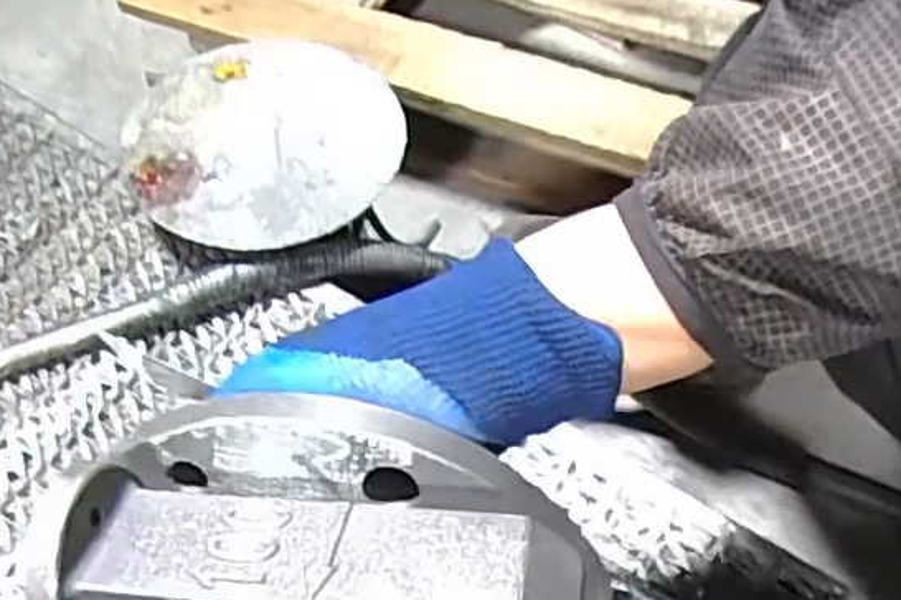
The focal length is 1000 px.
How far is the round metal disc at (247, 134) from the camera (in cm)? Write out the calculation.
Edge pixels: (121, 140), (407, 140)
True span ≈ 17.2 cm
Span in pixels = 407 - 121 = 286 px
Depth = focal length × true span / span in pixels = 1000 × 17.2 / 286 = 60.1 cm
